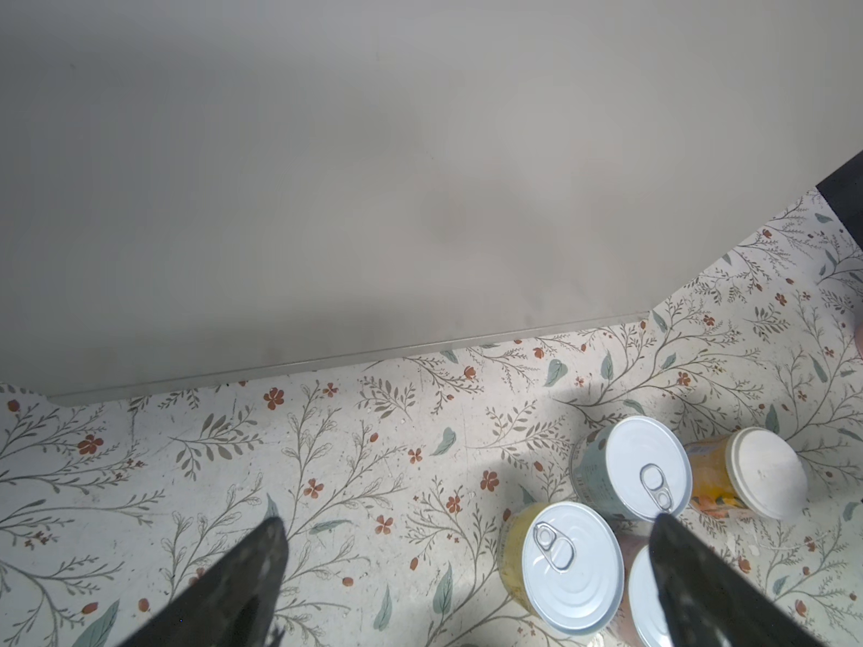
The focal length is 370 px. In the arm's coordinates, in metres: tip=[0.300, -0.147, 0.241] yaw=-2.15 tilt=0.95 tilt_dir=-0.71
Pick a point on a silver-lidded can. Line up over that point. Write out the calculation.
Silver-lidded can: pixel (631, 467)
Where the gripper would land: (411, 531)
Gap right in the image ≈ 0.166 m
Gap up in the image ≈ 0.040 m
Image right, in the arm's axes = (cos(yaw), sin(yaw)) = (cos(-2.15), sin(-2.15)) = (-0.547, -0.837)
Image up, in the arm's axes = (-sin(yaw), cos(yaw)) = (0.837, -0.547)
Move = gap right × image right + gap up × image up = 0.166 × (-0.547, -0.837) + 0.040 × (0.837, -0.547) = (-0.057, -0.161) m
Target = tip + move = (0.300, -0.147) + (-0.057, -0.161) = (0.243, -0.308) m
Distance to move = √((-0.057)² + (-0.161)²) = 0.171 m
Already lined up (within 0.02 m)? 0.171 ≥ 0.02, so no
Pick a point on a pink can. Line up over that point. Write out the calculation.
Pink can: pixel (638, 623)
Where the gripper would land: (411, 531)
Gap right in the image ≈ 0.150 m
Gap up in the image ≈ -0.052 m
Image right, in the arm's axes = (cos(yaw), sin(yaw)) = (cos(-2.15), sin(-2.15)) = (-0.547, -0.837)
Image up, in the arm's axes = (-sin(yaw), cos(yaw)) = (0.837, -0.547)
Move = gap right × image right + gap up × image up = 0.150 × (-0.547, -0.837) + (-0.052) × (0.837, -0.547) = (-0.126, -0.097) m
Target = tip + move = (0.300, -0.147) + (-0.126, -0.097) = (0.174, -0.244) m
Distance to move = √((-0.126)² + (-0.097)²) = 0.159 m
Already lined up (within 0.02 m)? 0.159 ≥ 0.02, so no
